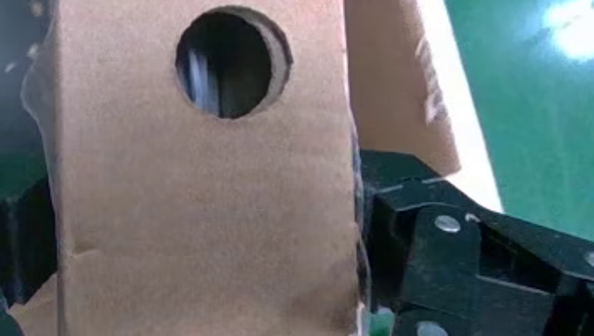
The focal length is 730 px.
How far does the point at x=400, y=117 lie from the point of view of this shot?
It's about 41.7cm away.

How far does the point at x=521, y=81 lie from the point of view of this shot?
It's about 72.5cm away.

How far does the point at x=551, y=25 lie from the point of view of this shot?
It's about 72.8cm away.

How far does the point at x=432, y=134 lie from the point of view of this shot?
It's about 40.8cm away.

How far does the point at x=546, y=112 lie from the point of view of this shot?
It's about 74.3cm away.

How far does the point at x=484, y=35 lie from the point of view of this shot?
It's about 69.9cm away.

